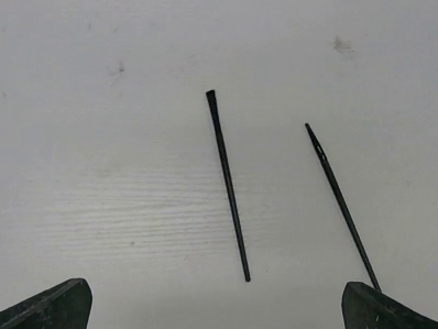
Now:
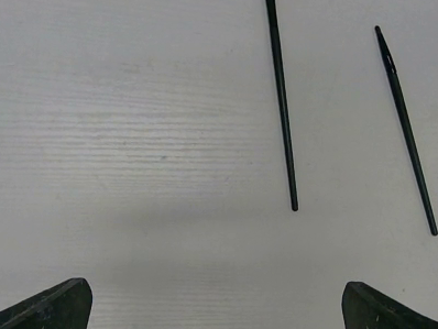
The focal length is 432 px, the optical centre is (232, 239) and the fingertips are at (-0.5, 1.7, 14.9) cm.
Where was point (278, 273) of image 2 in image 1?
out of view
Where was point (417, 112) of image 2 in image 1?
[350, 190]
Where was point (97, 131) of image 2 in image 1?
[76, 225]
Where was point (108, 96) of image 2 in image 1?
[84, 196]
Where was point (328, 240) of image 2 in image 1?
[280, 305]
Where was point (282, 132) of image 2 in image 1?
[231, 215]
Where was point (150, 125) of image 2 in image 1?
[119, 218]
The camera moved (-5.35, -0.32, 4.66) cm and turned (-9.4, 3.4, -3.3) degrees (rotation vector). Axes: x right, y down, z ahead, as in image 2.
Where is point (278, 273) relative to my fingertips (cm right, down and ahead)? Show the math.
In image 1: out of view, so can't triangulate
Depth ≈ 31.3 cm
Right of the camera = (x - centre x) · depth / focal length = (278 - 232) · 31.3 / 432 = 3.3 cm
Down from the camera = (y - centre y) · depth / focal length = (273 - 239) · 31.3 / 432 = 2.5 cm
From the fingertips = (right, down, depth) - fingertips = (3.3, 2.5, 31.3) - (-0.5, 1.7, 14.9) = (3.8, 0.8, 16.4) cm
Between the fingers? no
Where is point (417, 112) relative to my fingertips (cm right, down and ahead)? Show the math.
In image 1: (350, 190)
Lens distortion: small
Corrected for the turn = (350, 190) rotated by (9.4, -3.4, 3.3) degrees = (331, 124)
Parallax in x = 331 - 417 = -86 px
Pixels from centre = 331 - 232 = 99 px
Depth = (focal length · move right - pixels from centre · move ahead) / parallax = (432 · (-5.35) - 99 · 4.66) / (-86) = (-2311.2 - 461.34) / (-86) = -2772.54 / (-86) = 32.2 cm
Right of the camera ≈ 14.0 cm
Down from the camera ≈ -9.5 cm
From the fingertips = (right, down, depth) - fingertips = (14.0, -9.5, 32.2) - (-0.5, 1.7, 14.9) = (14.5, -11.2, 17.3) cm
Between the fingers? no
